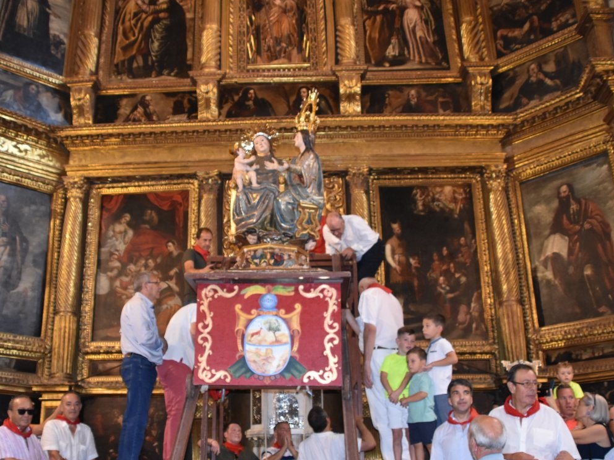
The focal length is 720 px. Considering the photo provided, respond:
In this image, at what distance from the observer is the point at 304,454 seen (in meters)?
6.35

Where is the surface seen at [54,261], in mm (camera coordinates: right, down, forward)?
(-4270, 527, 12020)

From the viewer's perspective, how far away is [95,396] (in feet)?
36.6

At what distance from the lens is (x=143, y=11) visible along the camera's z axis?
45.7 feet

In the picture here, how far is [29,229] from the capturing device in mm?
12013

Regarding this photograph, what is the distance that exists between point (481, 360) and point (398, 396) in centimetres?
585

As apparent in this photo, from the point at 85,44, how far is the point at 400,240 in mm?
6845

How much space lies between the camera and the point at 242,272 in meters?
5.01

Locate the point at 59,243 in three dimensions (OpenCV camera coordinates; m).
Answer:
(-4.22, 0.24, 12.17)

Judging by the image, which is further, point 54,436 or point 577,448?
point 54,436

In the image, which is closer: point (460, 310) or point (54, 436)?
point (54, 436)

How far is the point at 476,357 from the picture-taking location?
1136 centimetres

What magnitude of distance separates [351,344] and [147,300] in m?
1.91

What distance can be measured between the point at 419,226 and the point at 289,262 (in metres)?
6.94

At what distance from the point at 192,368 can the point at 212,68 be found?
7.85 meters

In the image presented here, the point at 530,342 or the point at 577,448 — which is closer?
the point at 577,448

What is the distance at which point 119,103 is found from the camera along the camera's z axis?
1311 centimetres

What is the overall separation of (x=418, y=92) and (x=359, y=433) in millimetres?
7424

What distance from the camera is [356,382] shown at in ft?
20.5

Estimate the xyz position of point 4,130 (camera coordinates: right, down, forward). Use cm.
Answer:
(-511, -167, 1203)

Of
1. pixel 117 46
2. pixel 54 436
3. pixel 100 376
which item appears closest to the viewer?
pixel 54 436

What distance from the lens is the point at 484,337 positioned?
11507mm

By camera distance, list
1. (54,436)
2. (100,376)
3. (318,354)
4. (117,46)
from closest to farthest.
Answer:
(318,354) < (54,436) < (100,376) < (117,46)
